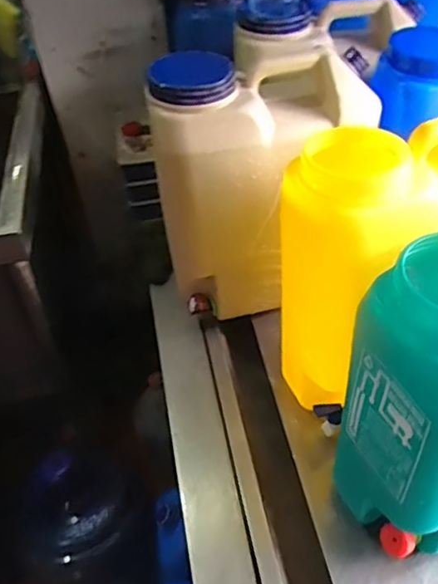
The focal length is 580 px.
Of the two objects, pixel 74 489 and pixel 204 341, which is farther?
pixel 74 489

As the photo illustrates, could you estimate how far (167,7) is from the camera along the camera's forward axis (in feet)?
4.020

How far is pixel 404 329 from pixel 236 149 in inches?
16.06

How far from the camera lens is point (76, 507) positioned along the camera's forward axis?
113.6 centimetres

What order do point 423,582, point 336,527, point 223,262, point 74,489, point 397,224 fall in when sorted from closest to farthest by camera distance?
1. point 397,224
2. point 423,582
3. point 336,527
4. point 223,262
5. point 74,489

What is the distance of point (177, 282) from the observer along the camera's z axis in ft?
3.470

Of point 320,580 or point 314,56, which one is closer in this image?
point 320,580

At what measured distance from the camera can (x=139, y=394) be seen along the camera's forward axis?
5.085 ft

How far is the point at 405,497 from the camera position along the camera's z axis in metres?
0.588

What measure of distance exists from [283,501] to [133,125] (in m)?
0.902

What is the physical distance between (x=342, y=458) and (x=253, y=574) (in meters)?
0.199

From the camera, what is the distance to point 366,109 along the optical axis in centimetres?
84.4

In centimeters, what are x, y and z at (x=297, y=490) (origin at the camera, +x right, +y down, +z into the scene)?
(11.7, 29.5, 84.5)

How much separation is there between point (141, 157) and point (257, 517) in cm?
77.1

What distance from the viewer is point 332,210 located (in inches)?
23.60

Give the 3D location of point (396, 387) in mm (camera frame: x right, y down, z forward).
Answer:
(171, 92, 542)

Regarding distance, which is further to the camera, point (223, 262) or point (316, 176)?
point (223, 262)

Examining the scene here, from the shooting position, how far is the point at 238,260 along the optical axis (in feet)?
3.112

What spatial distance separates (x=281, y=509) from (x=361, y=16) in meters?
0.859

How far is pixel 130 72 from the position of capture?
4.173 feet

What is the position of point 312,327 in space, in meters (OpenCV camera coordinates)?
(0.124, 0.048, 0.758)

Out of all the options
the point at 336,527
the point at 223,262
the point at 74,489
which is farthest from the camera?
the point at 74,489

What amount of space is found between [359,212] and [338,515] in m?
0.442
